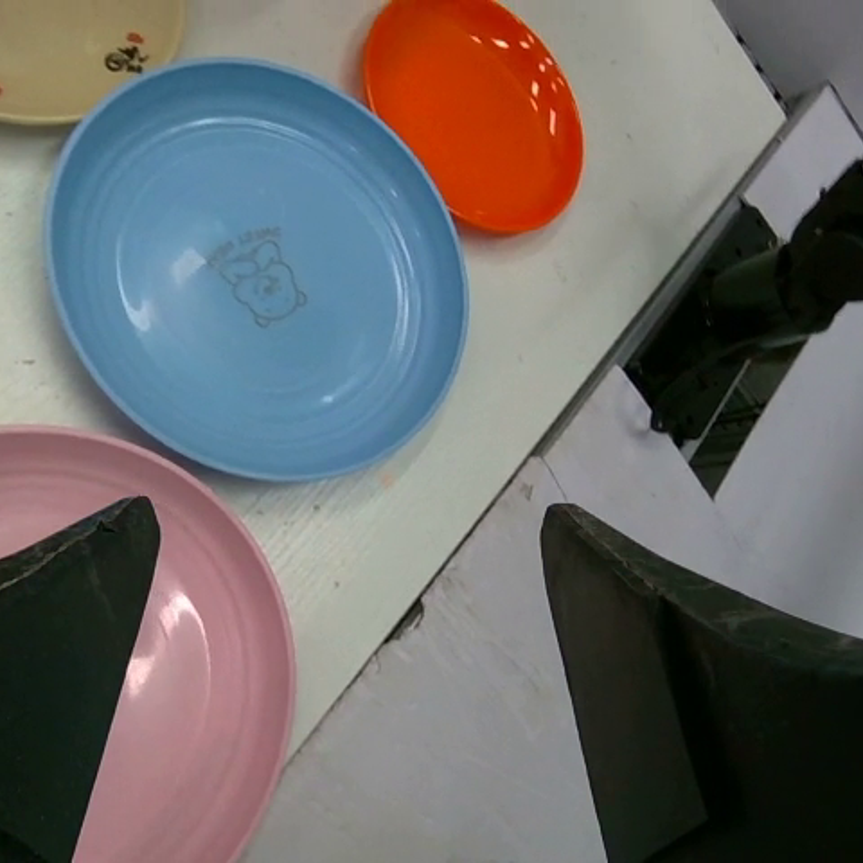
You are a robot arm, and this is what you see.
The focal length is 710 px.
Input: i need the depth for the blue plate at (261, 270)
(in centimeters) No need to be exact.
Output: The blue plate at (261, 270) is at a depth of 34 centimeters.
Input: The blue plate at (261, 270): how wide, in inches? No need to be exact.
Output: The blue plate at (261, 270) is roughly 8 inches across.
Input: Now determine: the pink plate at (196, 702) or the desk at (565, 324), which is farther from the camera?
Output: Of the pink plate at (196, 702) and the desk at (565, 324), the one with the larger depth is the desk.
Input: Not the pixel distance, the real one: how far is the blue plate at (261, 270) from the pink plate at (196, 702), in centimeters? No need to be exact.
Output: The blue plate at (261, 270) and the pink plate at (196, 702) sit about 20 centimeters from each other.
